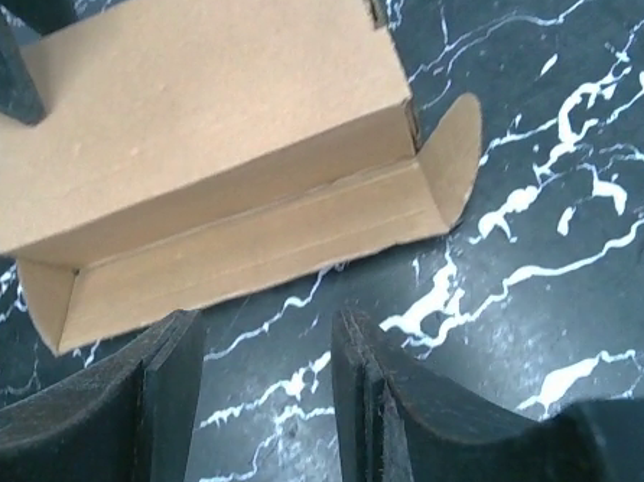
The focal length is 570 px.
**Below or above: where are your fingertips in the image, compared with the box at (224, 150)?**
below

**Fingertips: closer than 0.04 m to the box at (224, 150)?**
nope

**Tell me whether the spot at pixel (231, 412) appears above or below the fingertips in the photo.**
below

